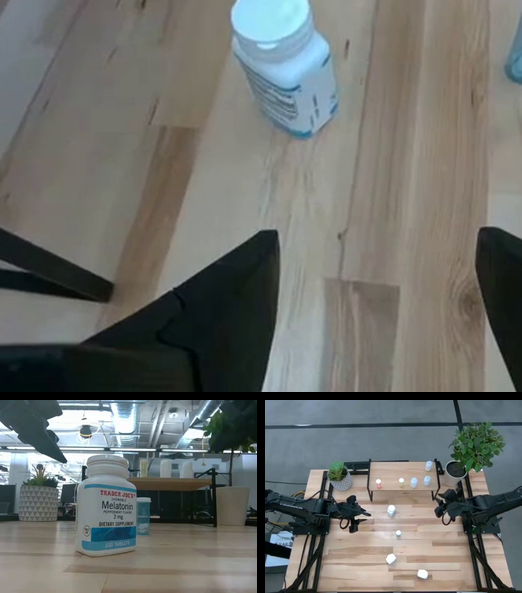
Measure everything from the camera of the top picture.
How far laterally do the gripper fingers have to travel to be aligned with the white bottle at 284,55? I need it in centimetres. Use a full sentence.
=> The left/right gap between the gripper fingers and the white bottle at 284,55 measures 3.4 centimeters left.
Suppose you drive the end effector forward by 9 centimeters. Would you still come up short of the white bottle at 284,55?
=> Yes
